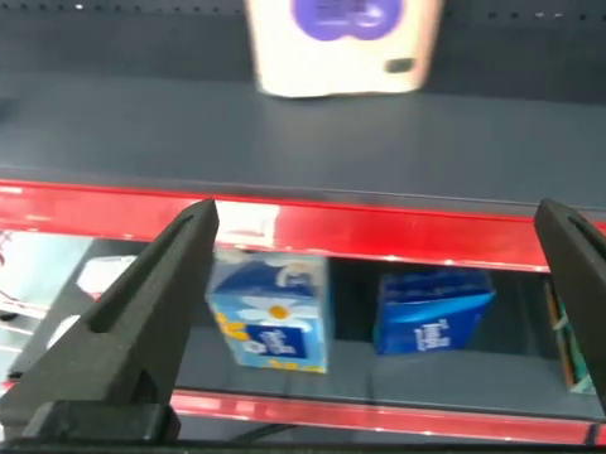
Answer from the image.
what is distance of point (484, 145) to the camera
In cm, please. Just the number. 31.4
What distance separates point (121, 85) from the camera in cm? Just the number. 40.8
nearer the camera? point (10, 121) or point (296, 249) point (296, 249)
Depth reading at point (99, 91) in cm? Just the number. 40.2
